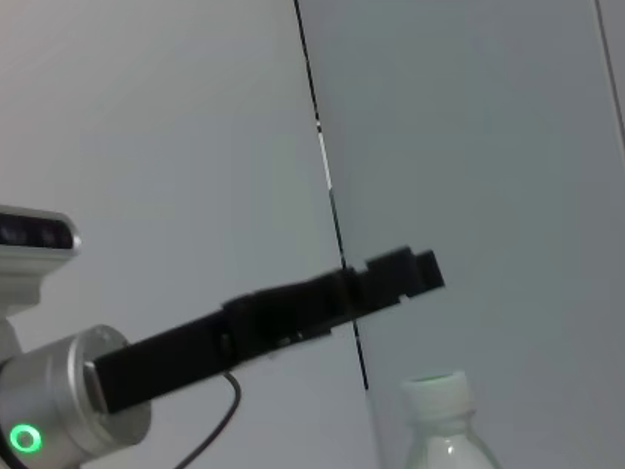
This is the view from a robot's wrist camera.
Input: Judging from the image, how far is the white cap @ [437, 397] from pixel [193, 364], in cm? Number only.
Output: 11.9
Input: How far into the scene is the white cap @ [437, 397], counting from the camera, in cm? Number only.
Output: 40.6
Input: Tell me how far into the scene pixel [177, 421] sits, measured from the camera. Measure in cm. Number only.
Output: 86.0
Input: Tell me the distance between the camera and pixel [193, 364]. Measure in cm. Number only.
Output: 34.5
Input: Distance, pixel [372, 85] to pixel [177, 421], in cm? Number only.
Output: 36.4
Input: Straight-line distance, pixel [515, 204] to pixel [504, 156], in cm? Number only.
Output: 4.0
Input: What's the depth of pixel [515, 204] in this frame, in cm? Number only.
Output: 71.7
